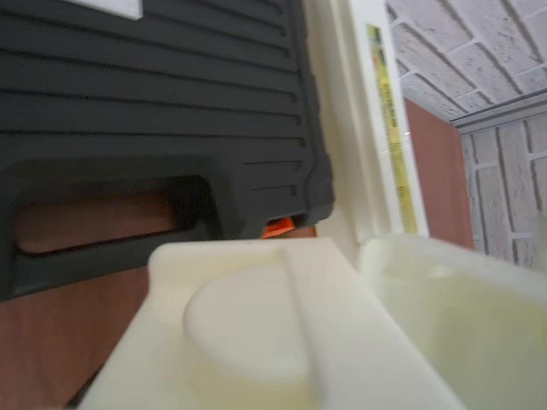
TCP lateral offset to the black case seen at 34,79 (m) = left 0.088
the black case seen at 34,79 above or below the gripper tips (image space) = above
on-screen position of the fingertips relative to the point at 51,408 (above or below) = above
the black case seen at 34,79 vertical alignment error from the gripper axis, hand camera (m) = up 0.068
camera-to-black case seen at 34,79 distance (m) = 0.138
